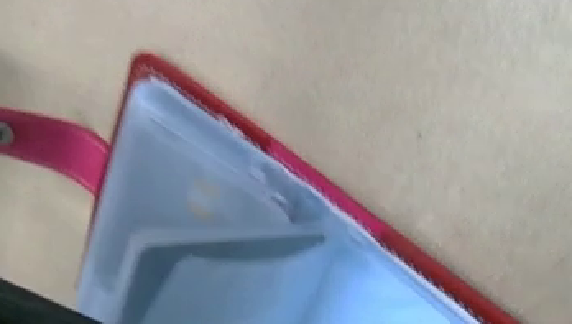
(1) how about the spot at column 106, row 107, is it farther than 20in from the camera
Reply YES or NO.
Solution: NO
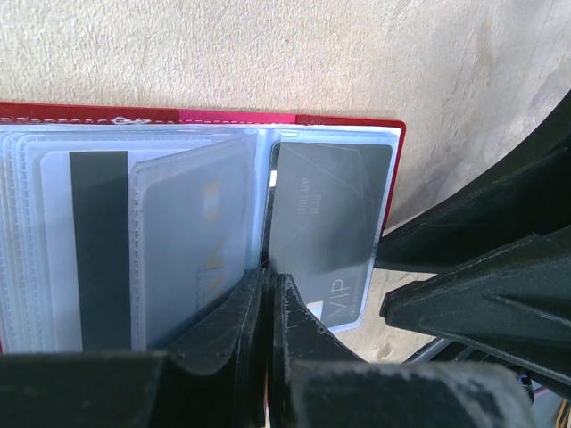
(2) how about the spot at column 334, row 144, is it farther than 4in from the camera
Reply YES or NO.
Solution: YES
